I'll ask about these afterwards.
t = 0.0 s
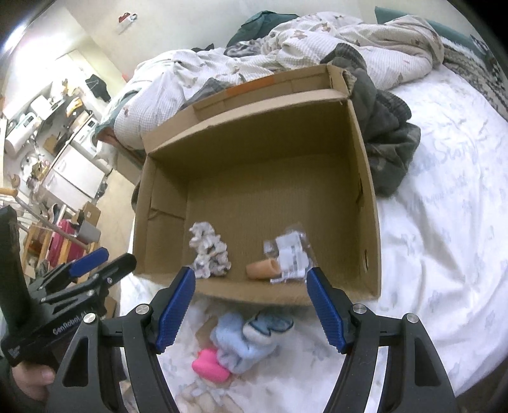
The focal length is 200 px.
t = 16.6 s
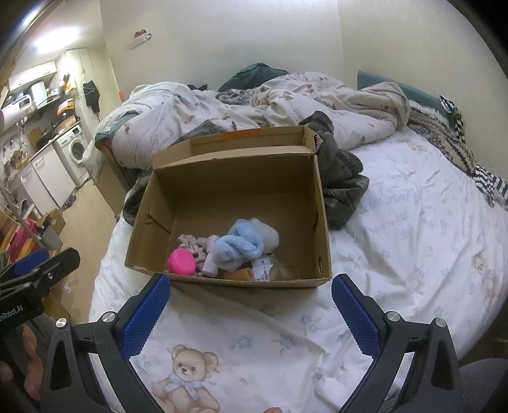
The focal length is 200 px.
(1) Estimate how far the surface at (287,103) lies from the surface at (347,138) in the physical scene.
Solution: 204 mm
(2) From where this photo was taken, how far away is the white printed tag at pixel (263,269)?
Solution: 298 mm
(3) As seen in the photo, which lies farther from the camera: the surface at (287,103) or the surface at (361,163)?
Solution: The surface at (287,103)
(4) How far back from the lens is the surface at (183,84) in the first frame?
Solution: 479 mm
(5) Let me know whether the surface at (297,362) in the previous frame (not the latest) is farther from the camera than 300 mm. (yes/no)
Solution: No
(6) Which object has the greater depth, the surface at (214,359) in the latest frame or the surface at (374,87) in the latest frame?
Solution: The surface at (374,87) in the latest frame
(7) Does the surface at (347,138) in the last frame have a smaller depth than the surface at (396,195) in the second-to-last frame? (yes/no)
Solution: No
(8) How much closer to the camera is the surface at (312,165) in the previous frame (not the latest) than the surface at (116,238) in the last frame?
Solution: 158 mm
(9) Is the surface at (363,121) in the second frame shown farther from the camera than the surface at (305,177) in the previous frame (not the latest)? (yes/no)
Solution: Yes
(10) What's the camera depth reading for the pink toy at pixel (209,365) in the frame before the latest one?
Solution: 181 mm
